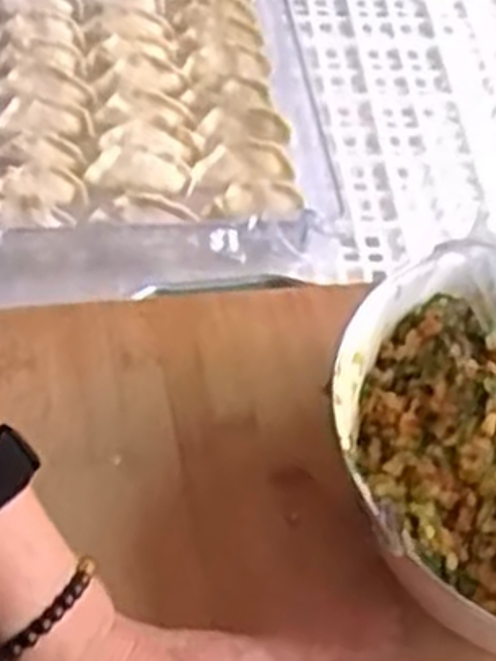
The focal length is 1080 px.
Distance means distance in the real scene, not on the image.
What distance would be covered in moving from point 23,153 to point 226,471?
347 mm

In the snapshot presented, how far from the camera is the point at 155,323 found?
1.809 ft

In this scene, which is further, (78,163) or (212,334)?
(78,163)

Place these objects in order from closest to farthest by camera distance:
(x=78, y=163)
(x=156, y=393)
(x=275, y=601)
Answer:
1. (x=275, y=601)
2. (x=156, y=393)
3. (x=78, y=163)

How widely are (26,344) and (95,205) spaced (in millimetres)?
226

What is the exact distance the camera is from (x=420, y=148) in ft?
2.86

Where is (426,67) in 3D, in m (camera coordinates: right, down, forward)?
(0.145, -0.215, 0.933)

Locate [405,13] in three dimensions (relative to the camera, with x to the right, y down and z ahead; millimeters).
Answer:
(132, -267, 965)

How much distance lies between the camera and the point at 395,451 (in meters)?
0.48

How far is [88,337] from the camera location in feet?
1.77

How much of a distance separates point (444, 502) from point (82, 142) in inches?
17.03

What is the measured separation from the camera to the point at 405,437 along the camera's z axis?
47.7cm

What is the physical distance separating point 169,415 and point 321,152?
13.92 inches

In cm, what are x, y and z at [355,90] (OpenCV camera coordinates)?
(8.4, -19.0, 89.8)

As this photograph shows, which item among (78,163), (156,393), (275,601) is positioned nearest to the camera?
(275,601)

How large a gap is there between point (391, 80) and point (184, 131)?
0.21m

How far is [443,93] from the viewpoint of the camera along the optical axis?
90.8cm

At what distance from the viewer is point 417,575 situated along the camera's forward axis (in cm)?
45.2

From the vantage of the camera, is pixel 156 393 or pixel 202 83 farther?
pixel 202 83

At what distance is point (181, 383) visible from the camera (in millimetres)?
533

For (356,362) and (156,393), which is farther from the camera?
(156,393)

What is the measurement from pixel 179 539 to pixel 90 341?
11.7cm

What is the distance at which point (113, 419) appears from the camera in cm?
51.6
